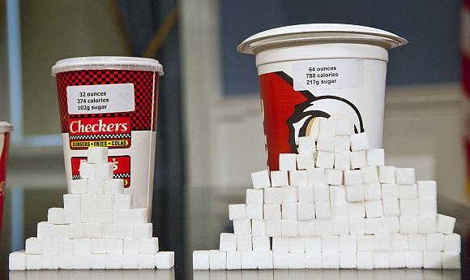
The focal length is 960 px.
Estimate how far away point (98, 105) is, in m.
0.935
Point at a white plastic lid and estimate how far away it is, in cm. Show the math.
Position in the image: (319, 36)
Edge pixels: (238, 45), (403, 38)
Size in pixels = √((403 - 238)² + (45 - 38)²) = 165 px
Physical size ≈ 16.0 cm
Depth = focal length · physical size / size in pixels = 960 · 16.0 / 165 = 93.1 cm
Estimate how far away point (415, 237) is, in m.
0.815
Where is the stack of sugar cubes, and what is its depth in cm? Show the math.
Position in the image: (336, 213)
Edge pixels: (193, 252), (453, 218)
Size in pixels = √((453 - 193)² + (252 - 218)²) = 262 px
Physical size ≈ 22.5 cm
Depth = focal length · physical size / size in pixels = 960 · 22.5 / 262 = 82.4 cm
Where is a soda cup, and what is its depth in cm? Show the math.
Position in the image: (319, 80)
Edge pixels: (261, 100), (405, 43)
Size in pixels = √((405 - 261)² + (100 - 43)²) = 155 px
Physical size ≈ 15.2 cm
Depth = focal length · physical size / size in pixels = 960 · 15.2 / 155 = 94.1 cm
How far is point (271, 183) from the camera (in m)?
0.839
